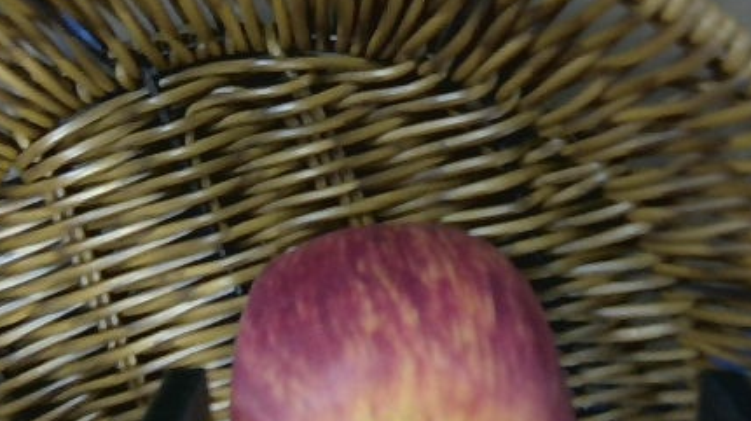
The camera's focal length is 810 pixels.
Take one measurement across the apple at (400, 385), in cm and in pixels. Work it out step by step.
Actual size ≈ 5.5 cm
Opposite edges: (233, 385), (564, 385)
Size in the image = 564 - 233 = 331 px
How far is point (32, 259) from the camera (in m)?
0.181
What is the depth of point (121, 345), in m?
0.187
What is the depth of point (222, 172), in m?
0.179
